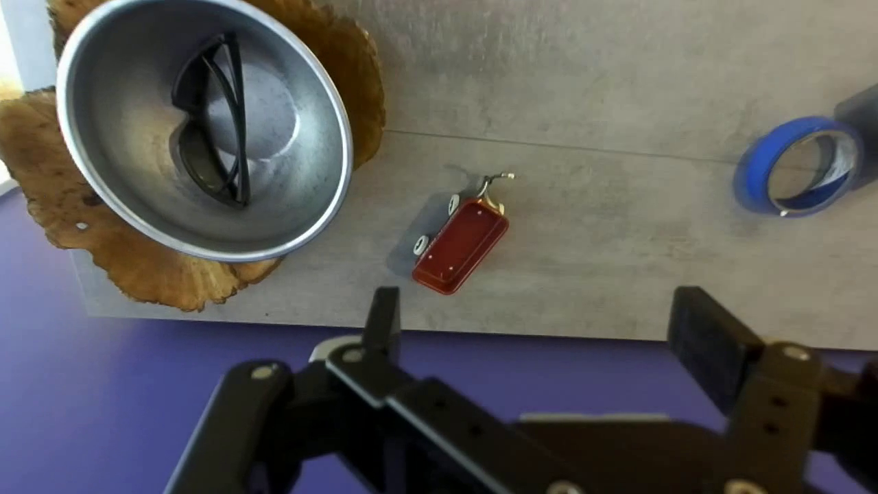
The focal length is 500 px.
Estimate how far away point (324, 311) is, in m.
0.541
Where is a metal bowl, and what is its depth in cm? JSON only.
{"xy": [135, 40], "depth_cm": 34.6}
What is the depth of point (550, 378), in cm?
59.7
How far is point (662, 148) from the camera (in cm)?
47.1
